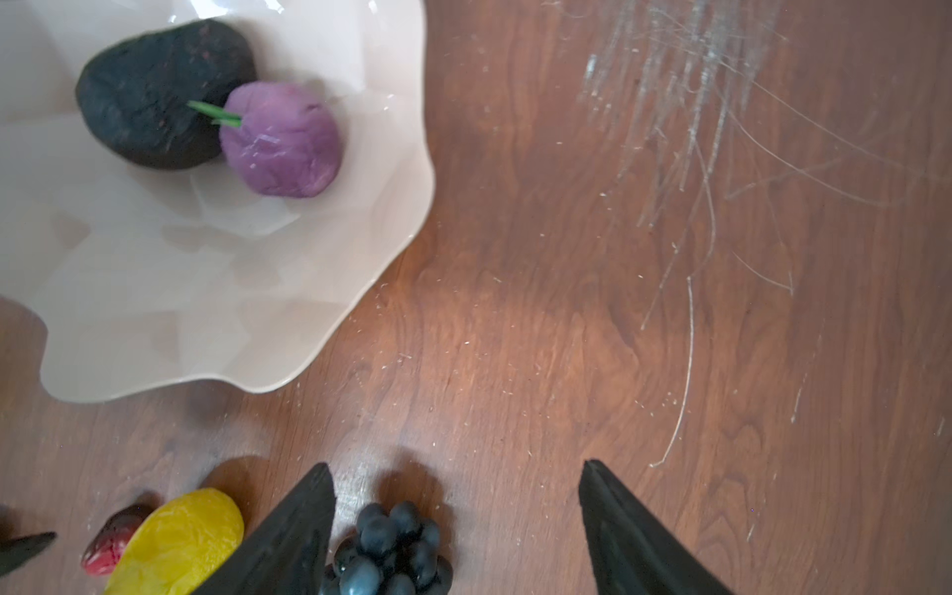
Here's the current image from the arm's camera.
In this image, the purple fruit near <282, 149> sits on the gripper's left.
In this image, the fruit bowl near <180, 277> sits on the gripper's left.
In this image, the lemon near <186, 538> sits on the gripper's left.
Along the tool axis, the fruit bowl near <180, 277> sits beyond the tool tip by 0.124m.
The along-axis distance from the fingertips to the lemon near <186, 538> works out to 0.044m.
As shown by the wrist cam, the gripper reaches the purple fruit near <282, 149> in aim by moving up.
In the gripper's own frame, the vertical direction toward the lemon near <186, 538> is down.
